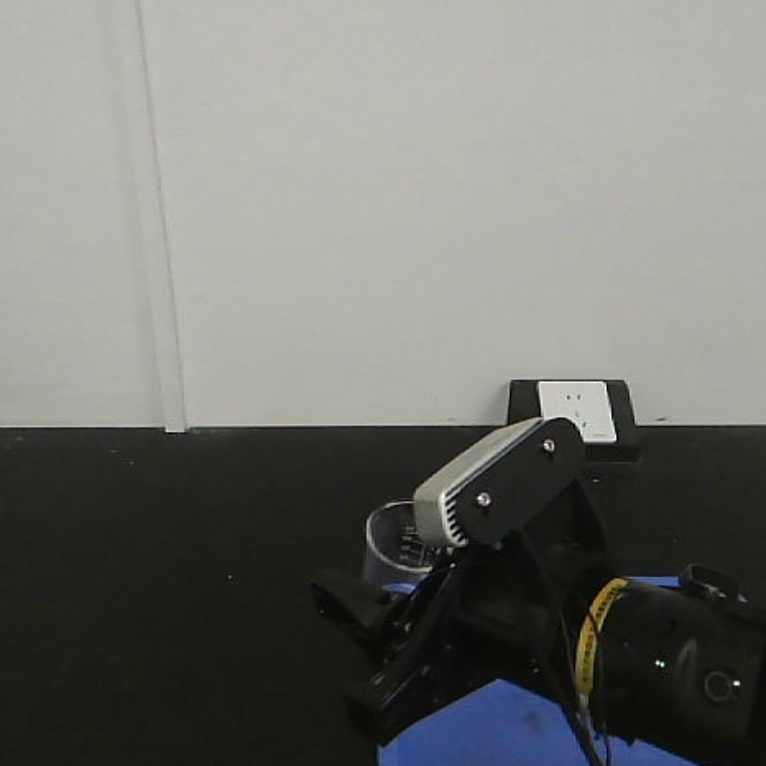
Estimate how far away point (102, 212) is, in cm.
95.1
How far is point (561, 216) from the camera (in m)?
0.952
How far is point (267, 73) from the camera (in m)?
0.883
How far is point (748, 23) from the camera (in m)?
0.872
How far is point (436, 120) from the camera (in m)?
0.904
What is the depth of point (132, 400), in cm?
105.1
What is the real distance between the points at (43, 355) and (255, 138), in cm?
39.2
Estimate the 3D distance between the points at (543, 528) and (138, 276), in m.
0.754
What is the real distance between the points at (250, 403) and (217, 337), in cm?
10.2
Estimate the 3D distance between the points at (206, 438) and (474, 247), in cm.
41.8
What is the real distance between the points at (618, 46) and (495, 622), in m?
0.735
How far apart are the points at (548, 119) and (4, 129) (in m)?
0.613
